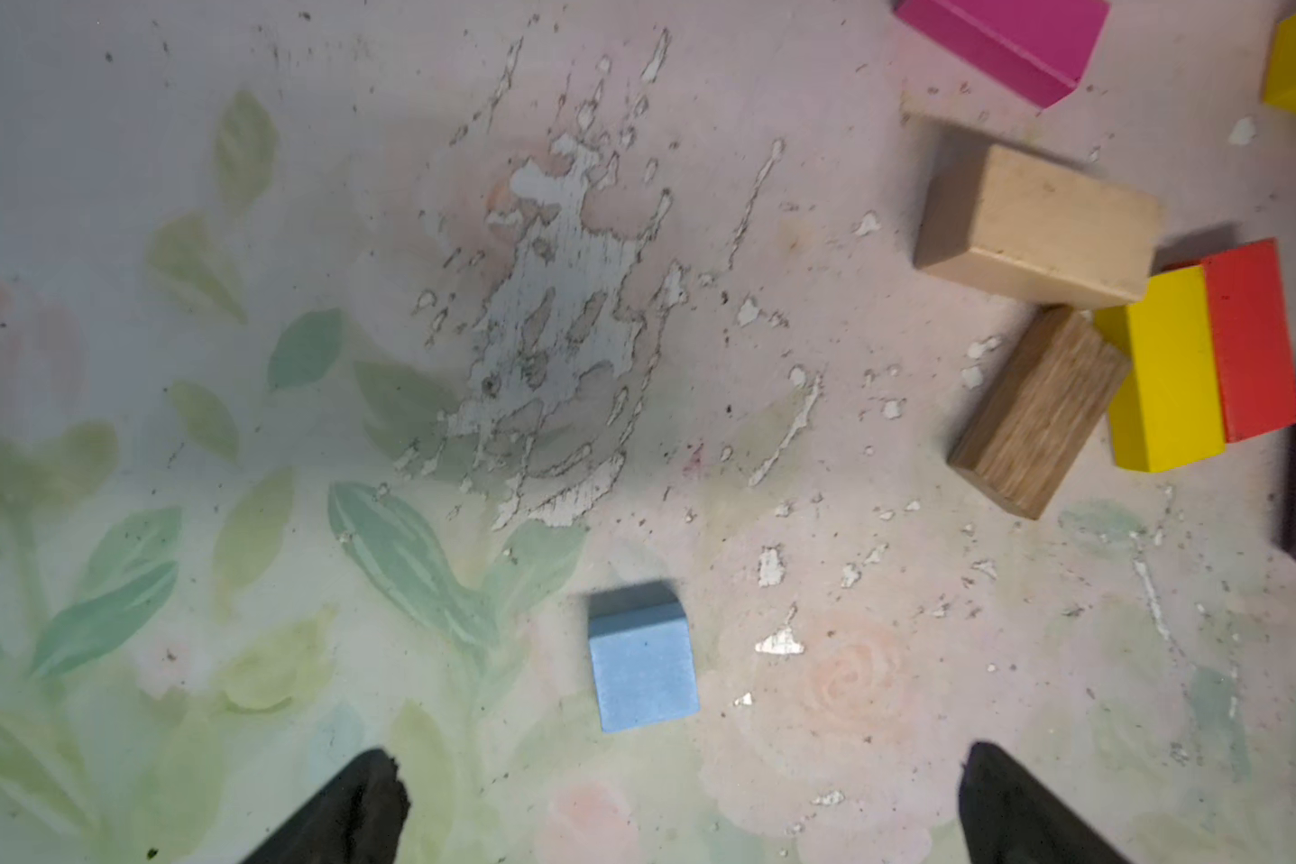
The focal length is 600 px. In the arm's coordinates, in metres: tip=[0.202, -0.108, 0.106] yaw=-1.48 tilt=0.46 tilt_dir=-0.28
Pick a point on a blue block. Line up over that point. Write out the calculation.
Blue block: at (638, 644)
Where the gripper would land: (623, 568)
Gap right in the picture ≈ 0.003 m
Gap up in the picture ≈ -0.017 m
Picture right, in the arm's axes = (cos(yaw), sin(yaw)) = (cos(-1.48), sin(-1.48)) = (0.091, -0.996)
Picture up, in the arm's axes = (-sin(yaw), cos(yaw)) = (0.996, 0.091)
Move = gap right · picture right + gap up · picture up = 0.003 · (0.091, -0.996) + (-0.017) · (0.996, 0.091) = (-0.017, -0.005) m
New position = tip + move = (0.202, -0.108) + (-0.017, -0.005) = (0.185, -0.113) m
Length of the move = √((-0.017)² + (-0.005)²) = 0.018 m
Lined up before the move (within 0.02 m)? 0.018 < 0.02, so yes
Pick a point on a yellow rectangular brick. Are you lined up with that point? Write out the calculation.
Yellow rectangular brick: at (1168, 426)
Where the gripper would land: (623, 568)
Gap right in the picture ≈ 0.178 m
Gap up in the picture ≈ 0.040 m
Picture right, in the arm's axes = (cos(yaw), sin(yaw)) = (cos(-1.48), sin(-1.48)) = (0.091, -0.996)
Picture up, in the arm's axes = (-sin(yaw), cos(yaw)) = (0.996, 0.091)
Move = gap right · picture right + gap up · picture up = 0.178 · (0.091, -0.996) + 0.040 · (0.996, 0.091) = (0.056, -0.174) m
New position = tip + move = (0.202, -0.108) + (0.056, -0.174) = (0.258, -0.282) m
Length of the move = √(0.056² + (-0.174)²) = 0.183 m
Lined up (within 0.02 m)? 0.183 ≥ 0.02, so no
